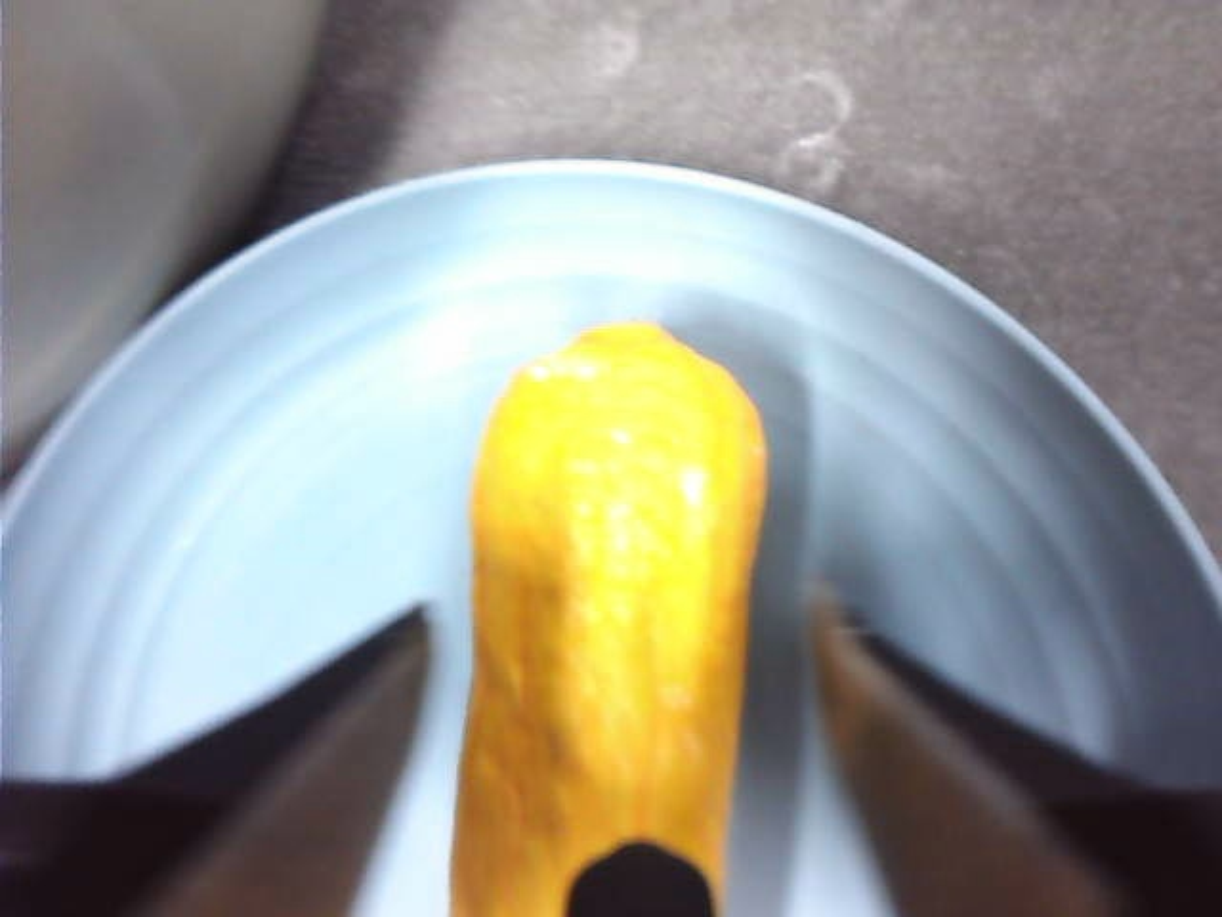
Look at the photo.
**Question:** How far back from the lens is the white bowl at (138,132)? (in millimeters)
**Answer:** About 129mm

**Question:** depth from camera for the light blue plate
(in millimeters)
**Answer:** About 160mm

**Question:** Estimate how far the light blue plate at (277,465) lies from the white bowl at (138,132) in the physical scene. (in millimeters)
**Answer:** About 59mm

